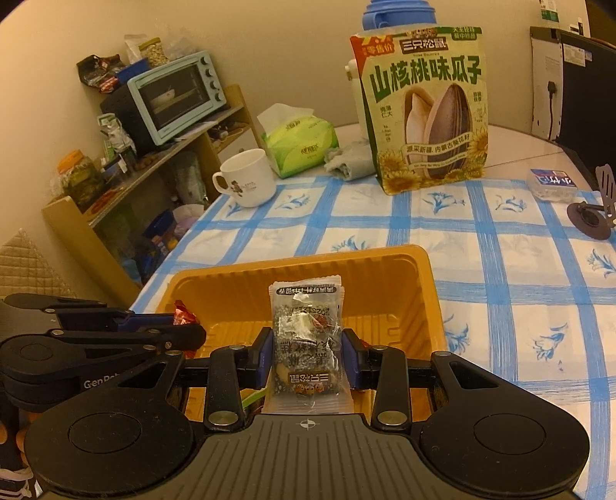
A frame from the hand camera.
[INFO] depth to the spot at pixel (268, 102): 1.141 metres
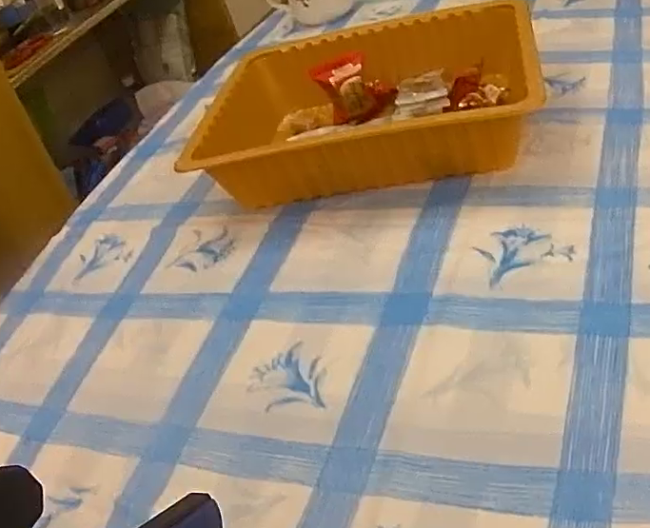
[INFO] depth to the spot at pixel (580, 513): 0.295 metres
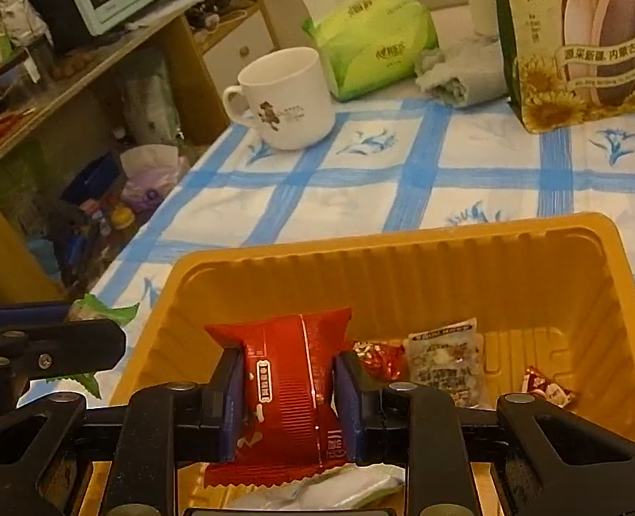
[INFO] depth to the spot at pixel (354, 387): 0.114 metres
